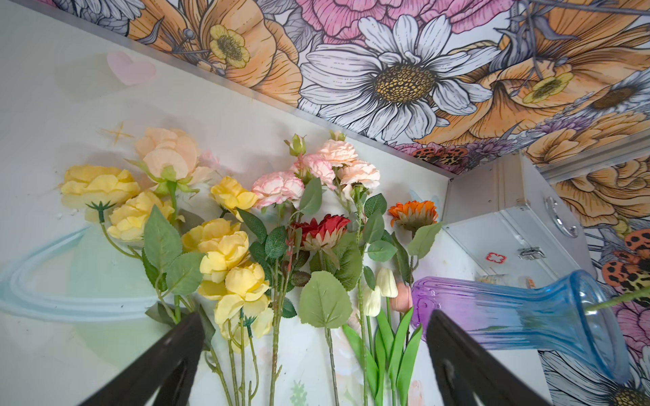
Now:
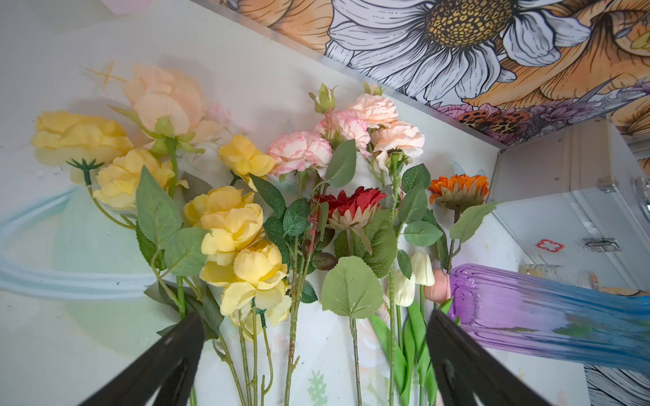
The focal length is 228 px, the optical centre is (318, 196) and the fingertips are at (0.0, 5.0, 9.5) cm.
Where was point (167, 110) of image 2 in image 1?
[171, 160]
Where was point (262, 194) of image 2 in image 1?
[247, 224]
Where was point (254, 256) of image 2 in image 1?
[242, 272]
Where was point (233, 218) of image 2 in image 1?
[225, 242]
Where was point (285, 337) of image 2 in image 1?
[269, 350]
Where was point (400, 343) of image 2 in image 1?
[372, 351]
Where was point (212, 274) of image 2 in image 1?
[206, 290]
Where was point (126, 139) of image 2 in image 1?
[136, 184]
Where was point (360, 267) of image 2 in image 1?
[330, 280]
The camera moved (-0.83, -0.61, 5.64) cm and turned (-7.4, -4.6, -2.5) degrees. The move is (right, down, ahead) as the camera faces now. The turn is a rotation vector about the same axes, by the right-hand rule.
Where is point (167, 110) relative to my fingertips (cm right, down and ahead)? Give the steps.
Same point in image 1: (171, 160)
Lens distortion: small
Without the rotation = (171, 160) rotated by (7.4, 4.6, 2.5) degrees = (194, 126)
Shift in x = 194 - 167 = 27 px
Pixels from centre = 194 - 318 = -124 px
Depth = (focal length * move right - pixels from centre * move ahead) / shift = (228 * (-0.83) - (-124) * 5.64) / 27 = (-189.24 - (-699.36)) / 27 = 510.12 / 27 = 18.9 cm
Right of the camera ≈ -12.5 cm
Down from the camera ≈ -6.7 cm
From the fingertips = (right, down, depth) - fingertips = (-12.5, -6.7, 18.9) - (0.0, 5.0, 9.5) = (-12.5, -11.7, 9.4) cm
Between the fingers? no
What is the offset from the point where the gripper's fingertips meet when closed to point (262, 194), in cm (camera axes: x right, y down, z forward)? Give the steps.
Same point in image 1: (247, 224)
Lens distortion: small
Without the rotation = (247, 224) rotated by (7.4, 4.6, 2.5) degrees = (267, 191)
Shift in x = 267 - 262 = 5 px, too small to triangulate
Depth ≈ 22.0 cm
Right of the camera = (x - centre x) * depth / focal length = (262 - 318) * 22.0 / 228 = -5.4 cm
Down from the camera = (y - centre y) * depth / focal length = (194 - 196) * 22.0 / 228 = -0.2 cm
From the fingertips = (right, down, depth) - fingertips = (-5.4, -0.2, 22.0) - (0.0, 5.0, 9.5) = (-5.4, -5.2, 12.5) cm
Between the fingers? no
